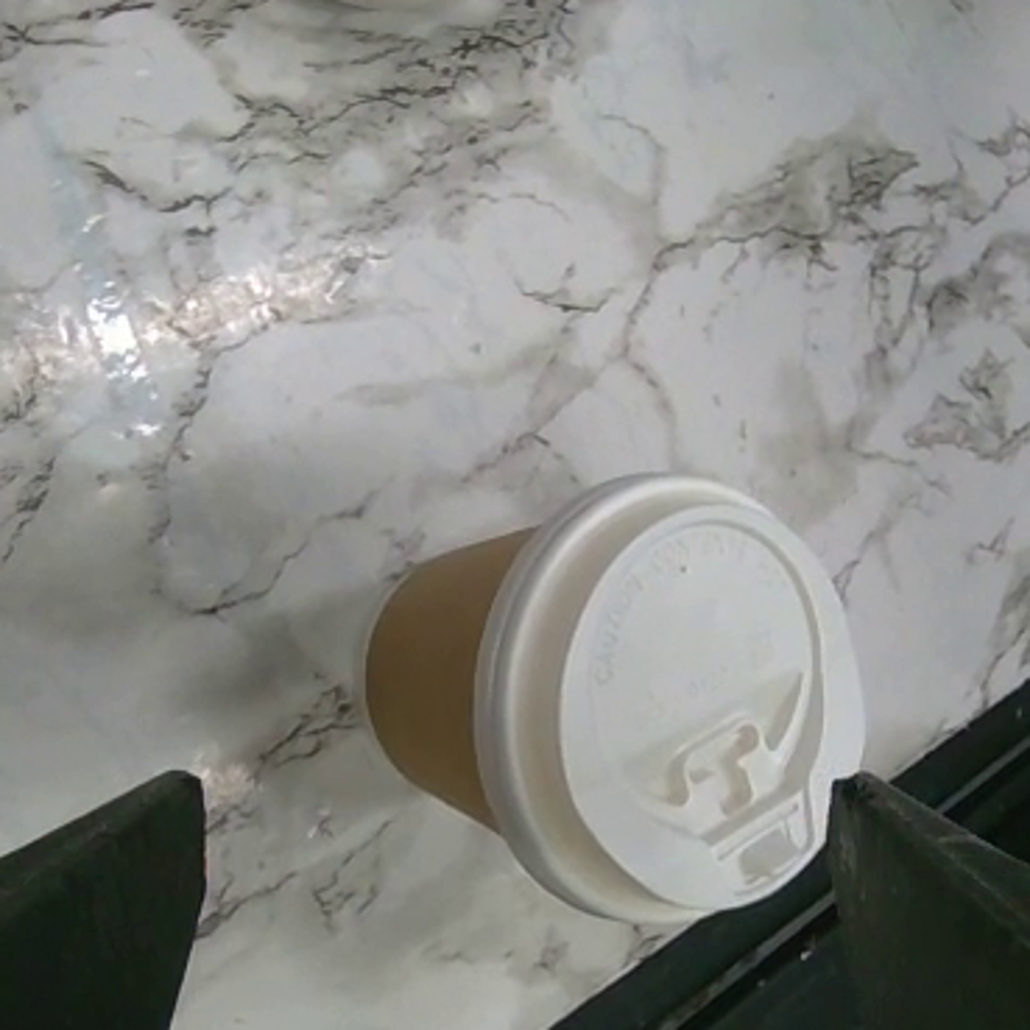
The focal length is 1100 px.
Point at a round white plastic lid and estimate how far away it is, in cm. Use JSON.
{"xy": [671, 704], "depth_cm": 20.7}
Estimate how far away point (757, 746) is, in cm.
22.0
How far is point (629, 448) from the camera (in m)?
0.322
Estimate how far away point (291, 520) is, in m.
0.263
